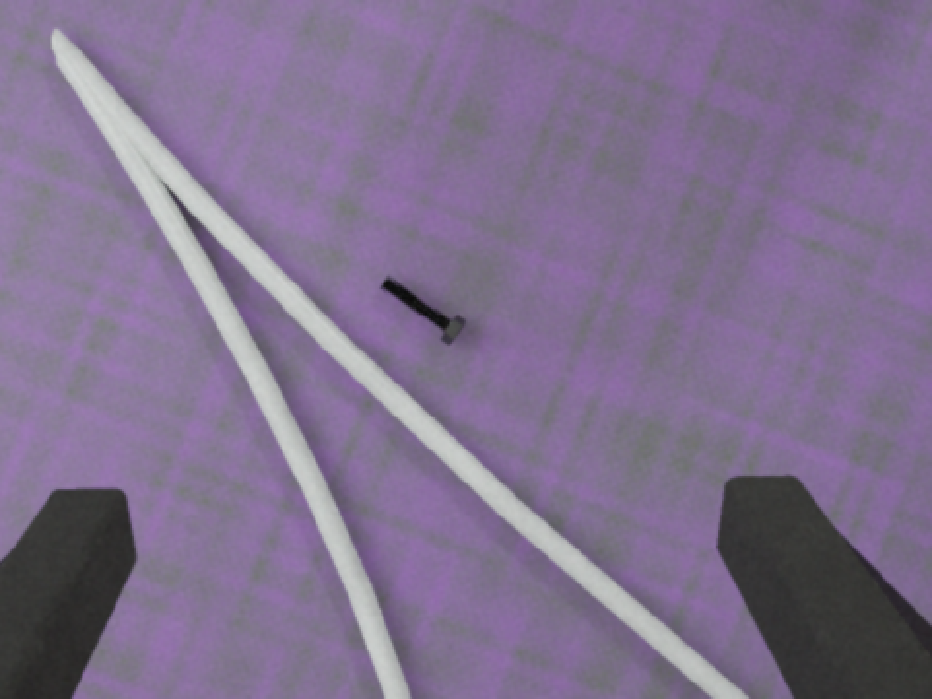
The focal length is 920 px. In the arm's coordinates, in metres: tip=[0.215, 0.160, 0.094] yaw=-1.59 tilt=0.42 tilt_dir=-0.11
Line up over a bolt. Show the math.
Bolt: pixel (426, 311)
Going straight down, the gripper lands at: (412, 461)
Offset right in the image: about 0.003 m
Offset up in the image: about 0.026 m
Image right, in the arm's axes = (cos(yaw), sin(yaw)) = (cos(-1.59), sin(-1.59)) = (-0.019, -1.000)
Image up, in the arm's axes = (-sin(yaw), cos(yaw)) = (1.000, -0.019)
Move = offset right * image right + offset up * image up = 0.003 * (-0.019, -1.000) + 0.026 * (1.000, -0.019) = (0.026, -0.003) m
New position = tip + move = (0.215, 0.160) + (0.026, -0.003) = (0.241, 0.157) m
Distance to move = sqrt(0.026^2 + (-0.003)^2) = 0.026 m
Lined up before the move (within 0.02 m)? 0.026 >= 0.02, so no
